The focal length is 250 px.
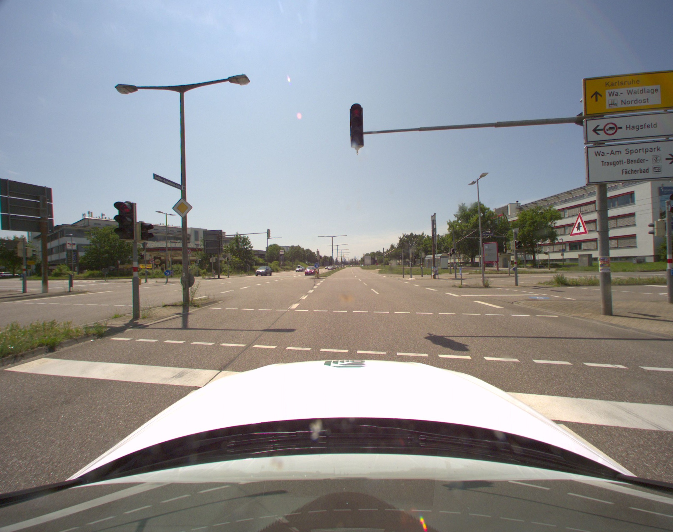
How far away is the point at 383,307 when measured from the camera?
9012 mm

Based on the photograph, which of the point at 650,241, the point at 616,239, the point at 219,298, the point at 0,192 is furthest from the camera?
the point at 616,239

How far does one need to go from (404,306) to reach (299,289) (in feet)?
29.3

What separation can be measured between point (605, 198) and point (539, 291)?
45.1 m

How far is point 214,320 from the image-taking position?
24.3 feet

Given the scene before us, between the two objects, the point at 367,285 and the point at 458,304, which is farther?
the point at 367,285

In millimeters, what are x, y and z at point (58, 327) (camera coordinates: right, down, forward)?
(-6440, 1422, 5728)

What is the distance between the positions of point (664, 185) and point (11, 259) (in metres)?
128

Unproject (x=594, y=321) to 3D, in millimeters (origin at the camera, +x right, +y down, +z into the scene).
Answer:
(6477, 1450, 6435)

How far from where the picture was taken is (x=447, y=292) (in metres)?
13.4

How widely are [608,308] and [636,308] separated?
627 mm

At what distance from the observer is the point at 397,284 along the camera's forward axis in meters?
19.6

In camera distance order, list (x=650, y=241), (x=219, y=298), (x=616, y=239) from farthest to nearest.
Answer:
(x=616, y=239) → (x=650, y=241) → (x=219, y=298)

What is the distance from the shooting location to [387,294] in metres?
13.2

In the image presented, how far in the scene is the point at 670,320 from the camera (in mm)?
6211

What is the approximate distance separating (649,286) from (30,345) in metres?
24.2

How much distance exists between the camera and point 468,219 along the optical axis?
60923mm

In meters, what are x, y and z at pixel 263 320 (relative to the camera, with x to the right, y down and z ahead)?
(-2.22, 1.58, 7.19)

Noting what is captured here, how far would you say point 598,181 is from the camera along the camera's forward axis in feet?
23.2

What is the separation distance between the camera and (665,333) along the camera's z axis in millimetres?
5306

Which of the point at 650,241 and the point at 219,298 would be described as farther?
the point at 650,241

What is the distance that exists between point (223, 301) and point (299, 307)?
168 inches

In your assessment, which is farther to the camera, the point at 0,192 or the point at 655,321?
the point at 0,192
